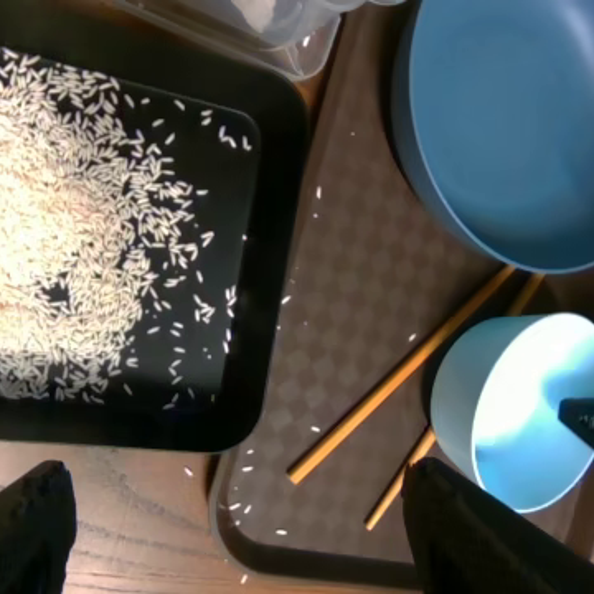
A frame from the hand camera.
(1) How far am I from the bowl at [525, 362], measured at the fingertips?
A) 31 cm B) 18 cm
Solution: A
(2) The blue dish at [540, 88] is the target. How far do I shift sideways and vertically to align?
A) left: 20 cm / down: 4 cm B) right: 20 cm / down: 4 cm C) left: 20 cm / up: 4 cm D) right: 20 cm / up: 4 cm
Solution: D
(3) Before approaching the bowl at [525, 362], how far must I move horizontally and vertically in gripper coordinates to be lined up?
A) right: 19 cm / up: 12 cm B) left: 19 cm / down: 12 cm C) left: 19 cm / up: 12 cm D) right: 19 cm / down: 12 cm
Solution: D
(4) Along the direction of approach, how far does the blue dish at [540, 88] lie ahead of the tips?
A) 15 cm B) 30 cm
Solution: B
